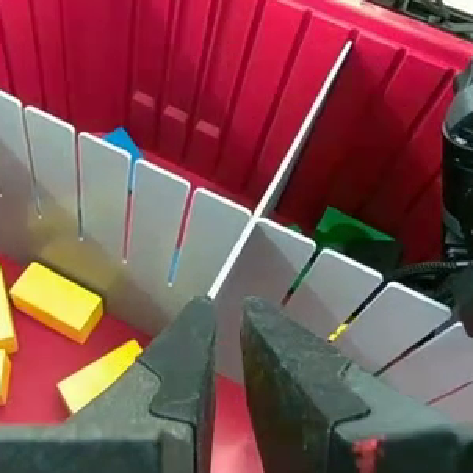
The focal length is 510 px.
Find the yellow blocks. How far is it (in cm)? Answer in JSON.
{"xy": [52, 299], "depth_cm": 35.0}
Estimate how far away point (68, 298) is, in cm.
35.0
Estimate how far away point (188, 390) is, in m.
0.065
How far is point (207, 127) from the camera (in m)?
0.413
